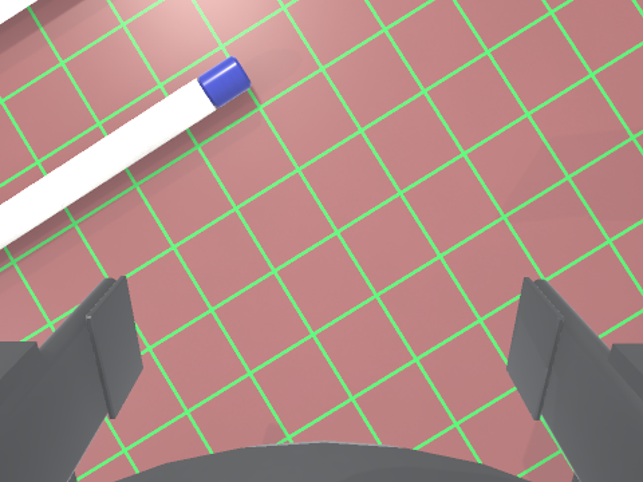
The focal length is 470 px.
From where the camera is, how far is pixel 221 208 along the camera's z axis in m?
0.154

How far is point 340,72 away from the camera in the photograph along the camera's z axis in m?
0.153

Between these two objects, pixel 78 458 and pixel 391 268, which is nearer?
pixel 78 458

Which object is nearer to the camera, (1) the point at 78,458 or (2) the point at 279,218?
(1) the point at 78,458

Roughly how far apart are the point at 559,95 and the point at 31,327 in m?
0.188

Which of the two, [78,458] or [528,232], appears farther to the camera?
[528,232]

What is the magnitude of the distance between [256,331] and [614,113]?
135mm

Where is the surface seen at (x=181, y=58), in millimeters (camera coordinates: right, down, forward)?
(-46, -60, 156)

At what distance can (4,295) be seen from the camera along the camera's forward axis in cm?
15.6

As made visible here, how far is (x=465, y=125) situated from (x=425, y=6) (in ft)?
0.135

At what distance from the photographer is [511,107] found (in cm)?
15.1

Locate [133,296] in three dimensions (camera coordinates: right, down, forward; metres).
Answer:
(-0.062, 0.018, 0.154)

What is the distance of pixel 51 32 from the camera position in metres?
0.158

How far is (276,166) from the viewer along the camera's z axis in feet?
0.503

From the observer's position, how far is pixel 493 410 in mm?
148

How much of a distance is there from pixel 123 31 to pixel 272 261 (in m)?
0.091

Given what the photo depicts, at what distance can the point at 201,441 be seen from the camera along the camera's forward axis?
0.151m
